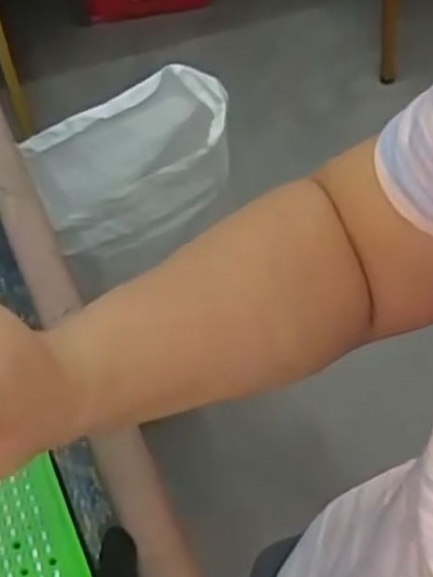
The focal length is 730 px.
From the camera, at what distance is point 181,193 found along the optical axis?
715 mm

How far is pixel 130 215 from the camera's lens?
0.71 metres

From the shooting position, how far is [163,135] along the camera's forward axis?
2.552 feet

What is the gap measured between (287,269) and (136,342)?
86 mm

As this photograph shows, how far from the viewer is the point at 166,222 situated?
0.75 metres

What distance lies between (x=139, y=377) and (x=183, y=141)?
55.8cm

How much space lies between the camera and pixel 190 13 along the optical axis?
8.469 feet

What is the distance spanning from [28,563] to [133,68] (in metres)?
2.20

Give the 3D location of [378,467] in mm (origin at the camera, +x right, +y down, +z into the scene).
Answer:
(225, 256, 1041)

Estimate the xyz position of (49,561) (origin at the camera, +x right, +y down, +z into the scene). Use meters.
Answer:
(-0.081, 0.132, 0.336)

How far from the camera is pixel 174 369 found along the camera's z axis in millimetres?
280

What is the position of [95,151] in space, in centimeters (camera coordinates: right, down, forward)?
(-13.1, -14.4, 77.6)

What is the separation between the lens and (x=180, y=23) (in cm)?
255.7

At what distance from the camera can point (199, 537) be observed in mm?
990

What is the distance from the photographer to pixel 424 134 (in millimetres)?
315
